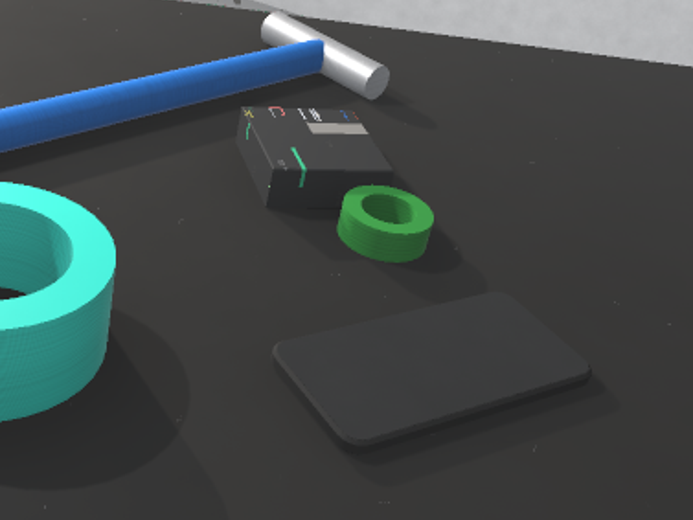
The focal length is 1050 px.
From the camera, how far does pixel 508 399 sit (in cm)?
49.9

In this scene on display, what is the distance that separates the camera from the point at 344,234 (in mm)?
596

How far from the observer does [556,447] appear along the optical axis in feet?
1.609

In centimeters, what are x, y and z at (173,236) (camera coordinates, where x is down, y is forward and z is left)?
(-1.3, 56.7, 9.4)

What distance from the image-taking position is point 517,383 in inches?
20.08

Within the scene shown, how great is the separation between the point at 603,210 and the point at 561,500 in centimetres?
27.8

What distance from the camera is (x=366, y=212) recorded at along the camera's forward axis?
24.30 inches

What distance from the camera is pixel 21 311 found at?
0.412 meters

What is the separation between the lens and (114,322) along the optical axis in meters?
0.495

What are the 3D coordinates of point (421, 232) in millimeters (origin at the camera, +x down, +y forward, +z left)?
(-16, 588, -41)

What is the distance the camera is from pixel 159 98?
665 mm

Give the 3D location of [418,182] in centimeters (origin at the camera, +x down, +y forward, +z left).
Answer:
(-4.9, 67.6, -4.5)

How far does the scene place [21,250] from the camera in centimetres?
48.7
